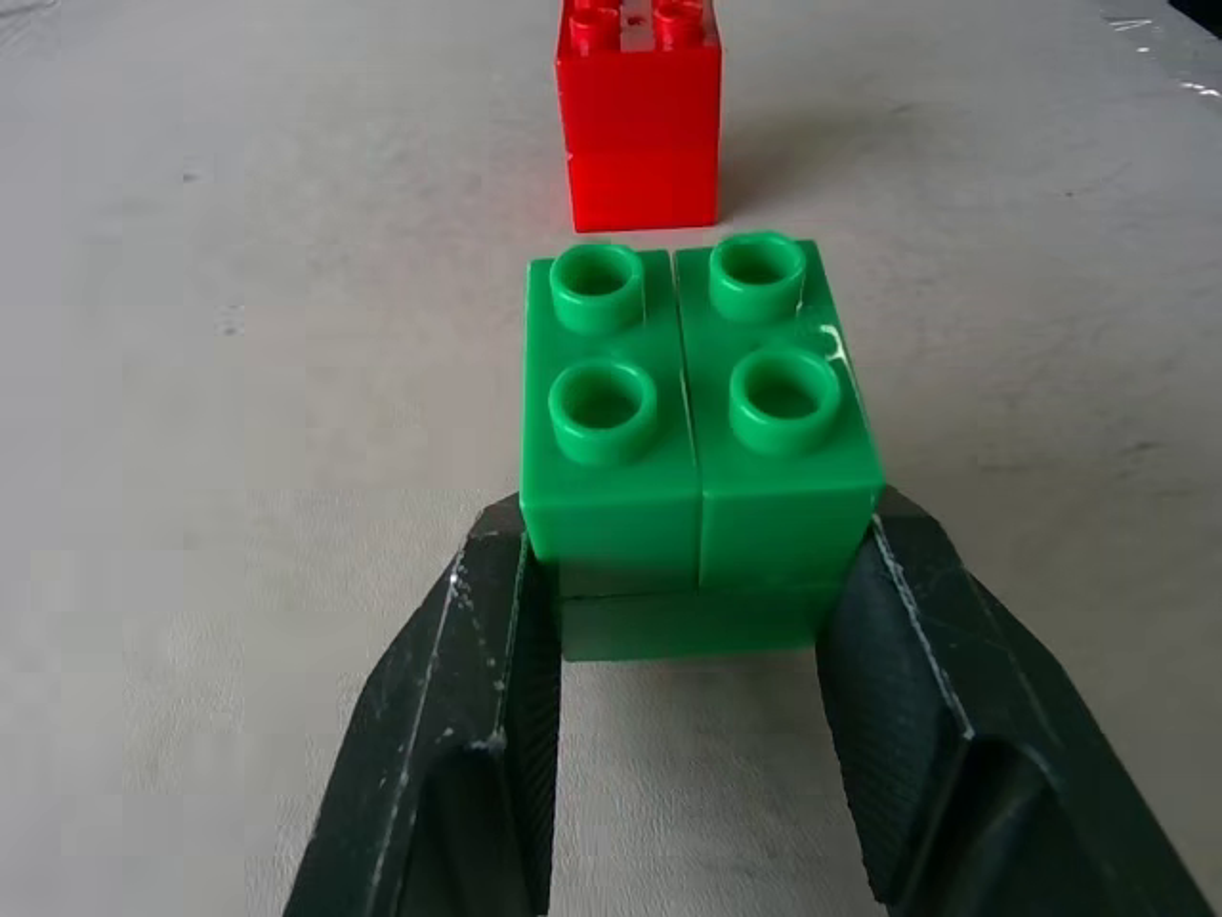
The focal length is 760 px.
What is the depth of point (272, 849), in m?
0.097
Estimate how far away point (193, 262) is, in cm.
17.6
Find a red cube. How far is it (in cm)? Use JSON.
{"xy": [638, 113], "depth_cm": 15.1}
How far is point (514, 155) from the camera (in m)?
0.195
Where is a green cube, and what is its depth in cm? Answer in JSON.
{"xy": [705, 432], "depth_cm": 7.4}
